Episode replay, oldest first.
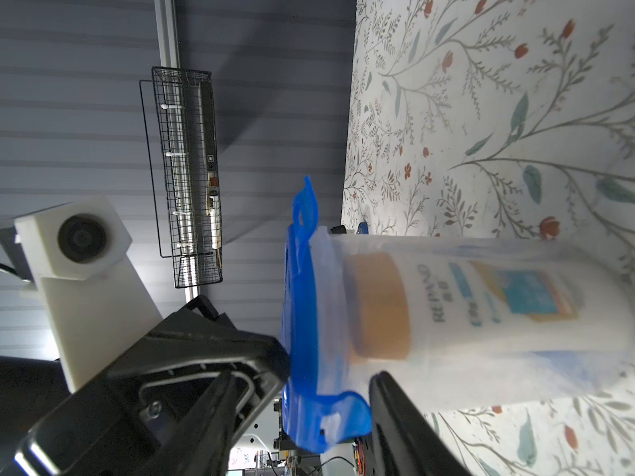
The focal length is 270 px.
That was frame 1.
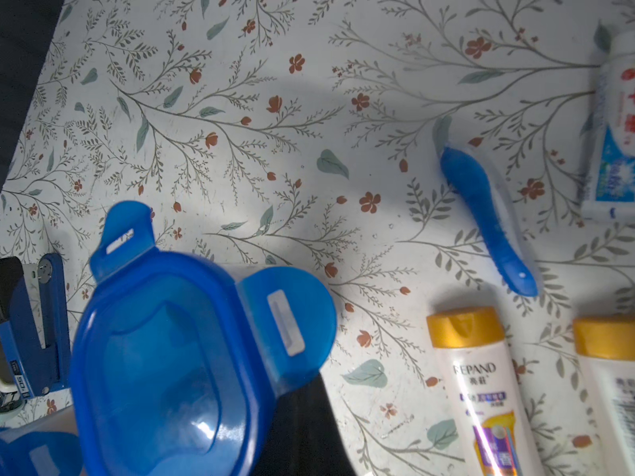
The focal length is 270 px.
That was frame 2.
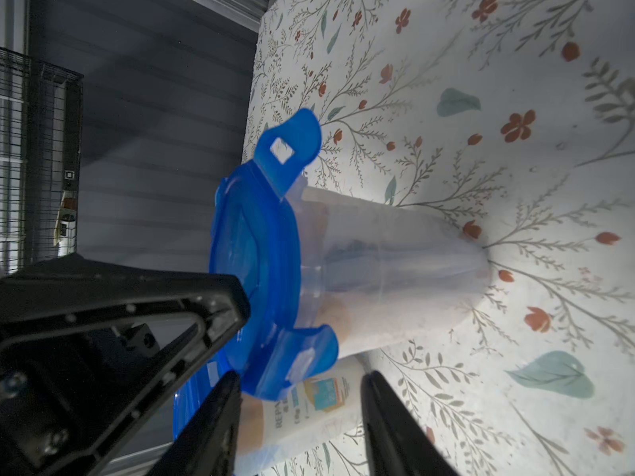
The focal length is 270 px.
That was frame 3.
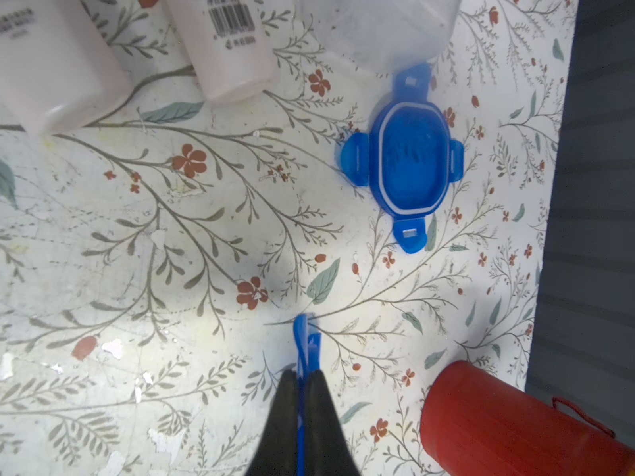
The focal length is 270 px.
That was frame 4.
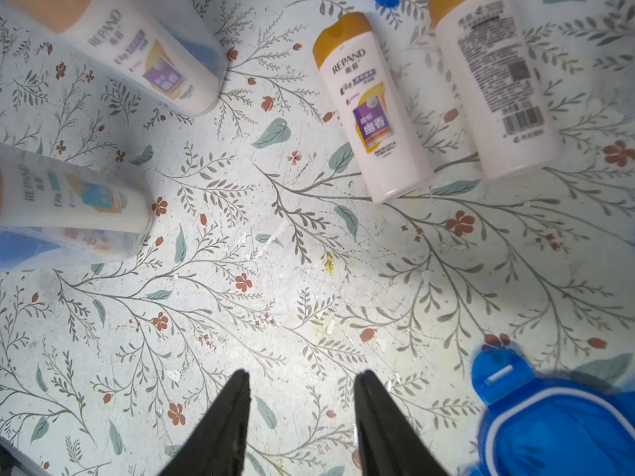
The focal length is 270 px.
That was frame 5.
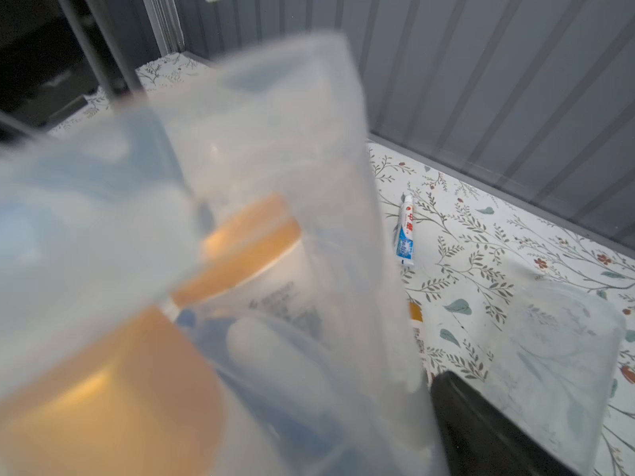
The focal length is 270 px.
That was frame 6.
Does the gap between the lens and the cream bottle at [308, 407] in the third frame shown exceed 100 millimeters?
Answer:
Yes.
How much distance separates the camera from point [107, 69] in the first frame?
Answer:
The scene depth at point [107, 69] in the first frame is 520 millimeters.
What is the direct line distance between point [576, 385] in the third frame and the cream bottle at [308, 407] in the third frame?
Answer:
Measured in 3D, the distance from point [576, 385] in the third frame to the cream bottle at [308, 407] in the third frame is 151 millimeters.
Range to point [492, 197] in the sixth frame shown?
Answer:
The estimated depth of point [492, 197] in the sixth frame shown from the camera is 430 millimeters.
